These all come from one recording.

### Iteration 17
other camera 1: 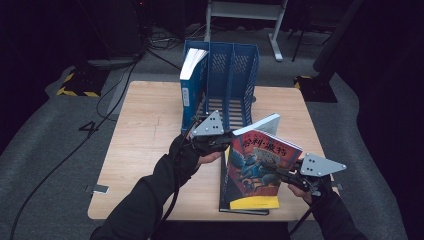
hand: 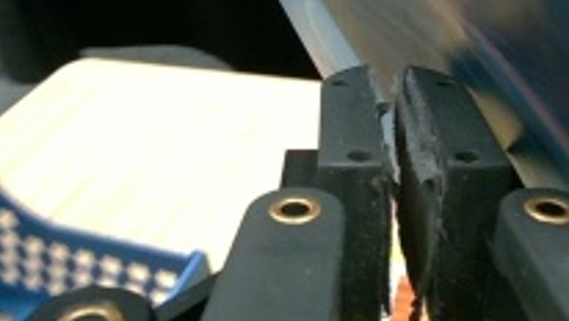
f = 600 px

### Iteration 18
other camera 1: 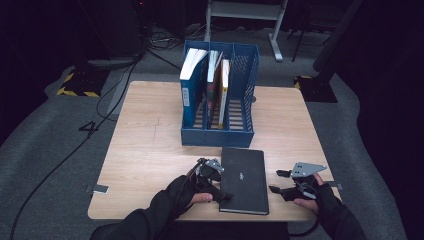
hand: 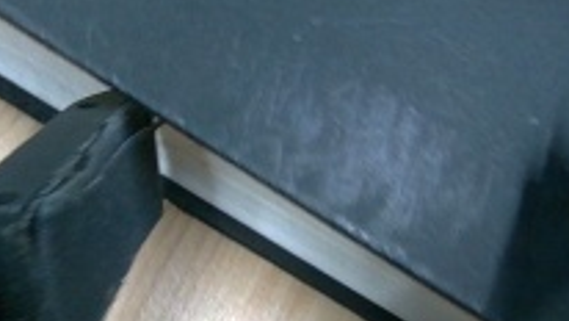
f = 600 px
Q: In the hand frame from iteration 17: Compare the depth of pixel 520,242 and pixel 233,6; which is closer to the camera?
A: Should be pixel 520,242.
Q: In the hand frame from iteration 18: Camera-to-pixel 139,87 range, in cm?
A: Looks like 8 cm.
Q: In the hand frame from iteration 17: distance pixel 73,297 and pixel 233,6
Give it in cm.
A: I get 139 cm.
